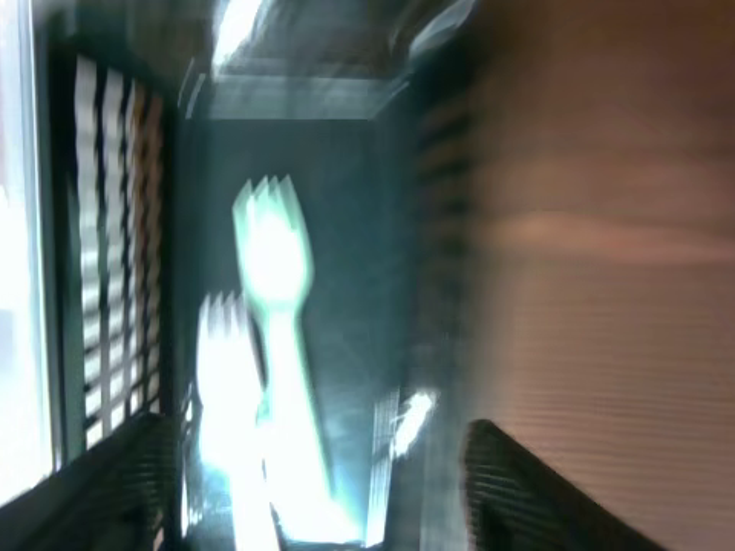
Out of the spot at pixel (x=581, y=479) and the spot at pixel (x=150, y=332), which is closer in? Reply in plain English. That's the spot at pixel (x=150, y=332).
